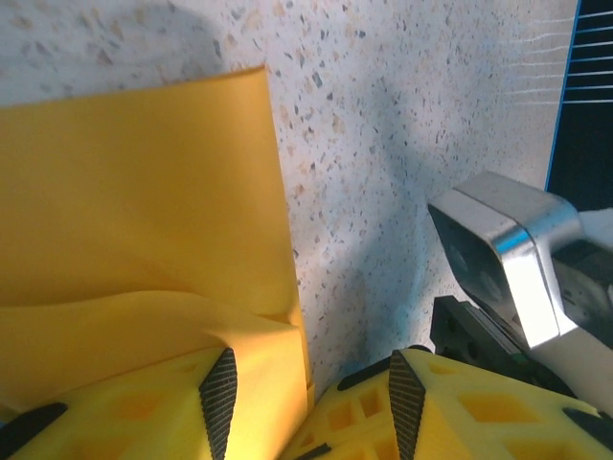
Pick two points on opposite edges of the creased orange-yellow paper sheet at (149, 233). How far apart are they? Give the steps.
Real size ≈ 5.6 cm
Edge pixels: (144, 90), (154, 361)
Size in the image = sqrt((154 - 144)^2 + (361 - 90)^2) = 271 px
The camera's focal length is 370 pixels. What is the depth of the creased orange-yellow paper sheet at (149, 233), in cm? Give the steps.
Distance = focal length * real size / size in the image = 370 * 5.6 / 271 = 7.6 cm
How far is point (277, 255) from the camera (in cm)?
10.6
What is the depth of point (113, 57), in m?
0.066
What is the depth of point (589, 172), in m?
0.542
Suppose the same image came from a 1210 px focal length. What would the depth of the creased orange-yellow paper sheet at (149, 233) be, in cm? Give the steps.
Distance = focal length * real size / size in the image = 1210 * 5.6 / 271 = 25.0 cm
